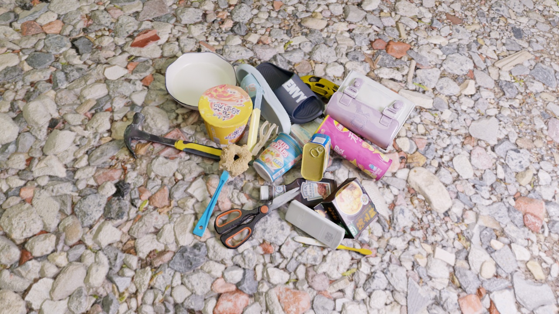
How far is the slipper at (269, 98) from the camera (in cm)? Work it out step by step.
Edge pixels: (239, 64), (288, 133)
True span parallel to the image plane ≈ 23.4 cm
Span in the image = sqrt((288 - 239)^2 + (133 - 64)^2) = 85 px
Focal length ≈ 400 px
Depth = focal length * true span / span in the image = 400 * 23.4 / 85 = 110.1 cm
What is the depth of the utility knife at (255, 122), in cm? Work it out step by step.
Edge pixels: (259, 86), (250, 150)
True span parallel to the image plane ≈ 16.9 cm
Span in the image = sqrt((259 - 250)^2 + (150 - 86)^2) = 65 px
Depth = focal length * true span / span in the image = 400 * 16.9 / 65 = 104.0 cm
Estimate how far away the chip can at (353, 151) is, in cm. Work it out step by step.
Edge pixels: (319, 125), (386, 172)
True span parallel to the image plane ≈ 21.6 cm
Span in the image = sqrt((386 - 319)^2 + (172 - 125)^2) = 82 px
Depth = focal length * true span / span in the image = 400 * 21.6 / 82 = 105.4 cm
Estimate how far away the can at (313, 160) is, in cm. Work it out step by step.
Edge pixels: (318, 133), (312, 181)
True span parallel to the image plane ≈ 12.2 cm
Span in the image = sqrt((318 - 312)^2 + (181 - 133)^2) = 48 px
Depth = focal length * true span / span in the image = 400 * 12.2 / 48 = 101.7 cm
